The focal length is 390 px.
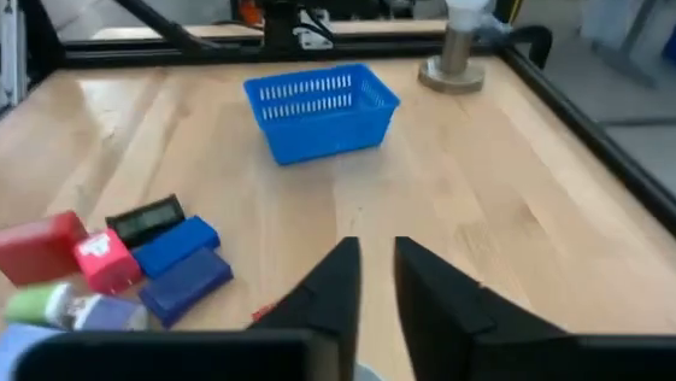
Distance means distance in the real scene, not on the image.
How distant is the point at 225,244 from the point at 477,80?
0.413 metres

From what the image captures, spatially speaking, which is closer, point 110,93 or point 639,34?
point 110,93

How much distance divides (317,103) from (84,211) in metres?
0.282

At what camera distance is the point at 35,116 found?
0.505 meters

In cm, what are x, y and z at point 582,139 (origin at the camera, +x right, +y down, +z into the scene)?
(29.4, -6.2, 46.7)

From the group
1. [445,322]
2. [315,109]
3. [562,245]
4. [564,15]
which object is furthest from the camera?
[564,15]

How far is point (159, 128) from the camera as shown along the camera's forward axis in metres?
0.485

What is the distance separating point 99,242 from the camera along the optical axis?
0.300 metres

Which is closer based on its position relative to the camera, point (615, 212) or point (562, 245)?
point (562, 245)

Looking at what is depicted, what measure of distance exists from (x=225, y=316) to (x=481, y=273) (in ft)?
0.676

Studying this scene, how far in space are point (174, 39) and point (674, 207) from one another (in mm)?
669

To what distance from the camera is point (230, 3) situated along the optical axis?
2.379 m

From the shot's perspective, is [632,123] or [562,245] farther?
[632,123]

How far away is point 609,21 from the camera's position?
99.47 inches

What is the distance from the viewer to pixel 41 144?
0.459 m

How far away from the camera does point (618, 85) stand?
2.214 m

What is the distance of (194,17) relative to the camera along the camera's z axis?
8.177 ft

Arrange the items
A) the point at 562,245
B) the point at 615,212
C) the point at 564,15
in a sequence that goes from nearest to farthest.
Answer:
the point at 562,245 → the point at 615,212 → the point at 564,15

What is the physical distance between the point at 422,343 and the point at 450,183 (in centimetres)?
34.4

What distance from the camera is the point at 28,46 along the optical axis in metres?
0.563

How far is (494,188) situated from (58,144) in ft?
1.635

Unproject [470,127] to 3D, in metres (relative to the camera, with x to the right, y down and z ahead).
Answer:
(0.166, -0.079, 0.488)

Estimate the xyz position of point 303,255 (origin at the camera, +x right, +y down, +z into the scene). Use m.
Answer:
(-0.030, 0.055, 0.337)
